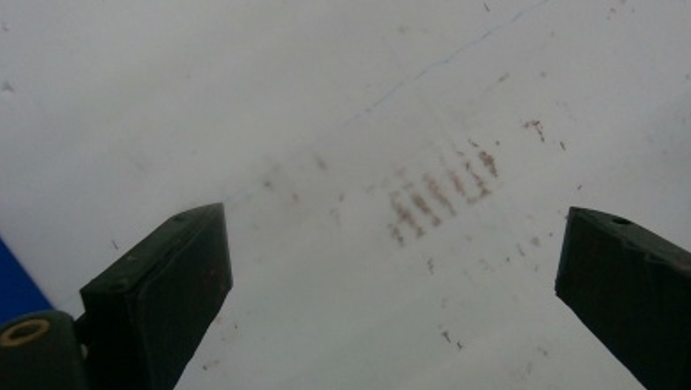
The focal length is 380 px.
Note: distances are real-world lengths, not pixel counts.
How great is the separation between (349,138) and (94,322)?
0.515 feet

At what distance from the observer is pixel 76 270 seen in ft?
0.667

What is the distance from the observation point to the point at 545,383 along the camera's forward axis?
0.727 ft

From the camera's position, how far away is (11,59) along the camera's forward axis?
7.58 inches

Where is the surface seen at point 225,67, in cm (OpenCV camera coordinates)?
(-6.1, -6.5, 19.7)

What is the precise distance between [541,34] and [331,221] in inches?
5.97

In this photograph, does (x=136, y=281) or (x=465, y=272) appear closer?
(x=136, y=281)

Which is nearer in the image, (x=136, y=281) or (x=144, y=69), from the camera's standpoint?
(x=136, y=281)

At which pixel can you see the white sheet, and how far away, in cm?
(244, 90), 19.9 cm

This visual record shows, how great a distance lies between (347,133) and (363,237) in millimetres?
57

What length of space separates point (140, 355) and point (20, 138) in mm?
194

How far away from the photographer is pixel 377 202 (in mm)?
208

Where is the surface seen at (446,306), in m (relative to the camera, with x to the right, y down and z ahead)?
(0.057, 0.063, 0.216)

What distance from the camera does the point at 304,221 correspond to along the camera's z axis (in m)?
0.207

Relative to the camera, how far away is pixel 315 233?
0.683ft

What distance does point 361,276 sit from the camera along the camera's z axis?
0.695 ft

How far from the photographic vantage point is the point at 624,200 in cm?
21.5
